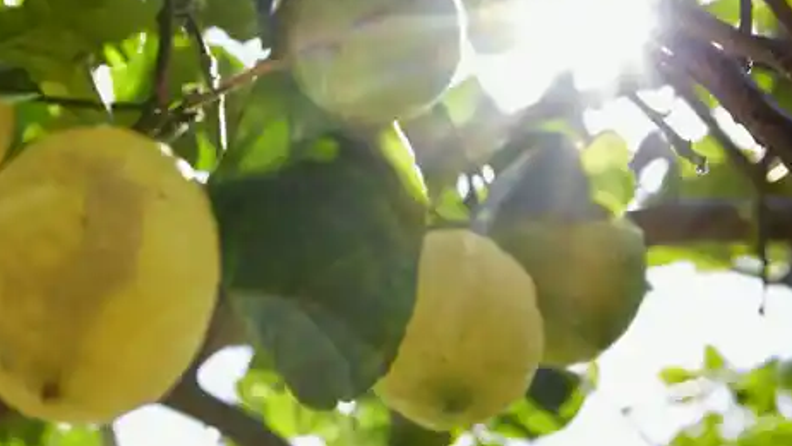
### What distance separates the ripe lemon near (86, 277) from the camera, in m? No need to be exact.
0.48 meters.

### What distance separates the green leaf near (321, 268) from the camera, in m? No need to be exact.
0.50 meters.

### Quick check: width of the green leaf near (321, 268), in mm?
50 millimeters.

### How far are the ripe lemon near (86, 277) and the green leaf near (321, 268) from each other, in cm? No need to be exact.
6 centimeters.

